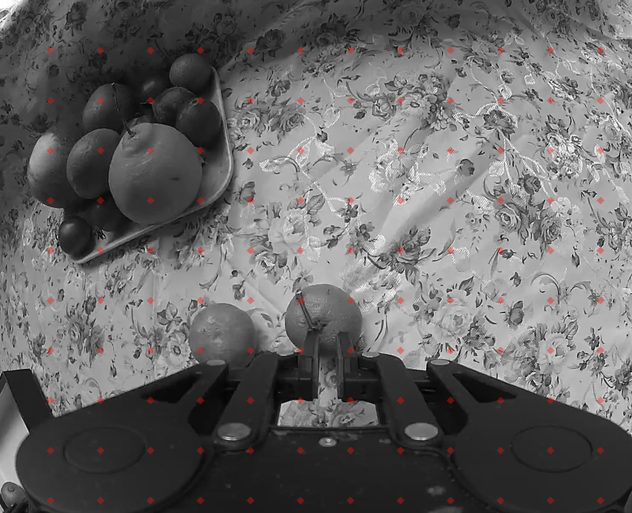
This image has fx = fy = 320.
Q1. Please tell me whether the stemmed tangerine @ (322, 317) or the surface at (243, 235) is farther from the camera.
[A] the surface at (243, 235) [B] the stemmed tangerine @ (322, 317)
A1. A

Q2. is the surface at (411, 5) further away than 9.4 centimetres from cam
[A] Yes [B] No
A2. A

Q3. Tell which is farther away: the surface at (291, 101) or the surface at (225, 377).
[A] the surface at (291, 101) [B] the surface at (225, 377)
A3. A

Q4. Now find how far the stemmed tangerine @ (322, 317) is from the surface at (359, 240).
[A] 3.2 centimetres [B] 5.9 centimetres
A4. B

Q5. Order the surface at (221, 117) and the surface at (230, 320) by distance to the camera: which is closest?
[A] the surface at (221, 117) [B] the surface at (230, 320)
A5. B

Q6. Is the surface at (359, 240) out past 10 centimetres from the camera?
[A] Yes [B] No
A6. A

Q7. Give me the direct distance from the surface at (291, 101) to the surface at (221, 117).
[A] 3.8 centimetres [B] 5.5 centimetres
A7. B

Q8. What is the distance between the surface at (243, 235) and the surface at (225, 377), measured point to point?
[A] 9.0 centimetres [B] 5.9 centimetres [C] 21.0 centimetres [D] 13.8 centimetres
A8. D

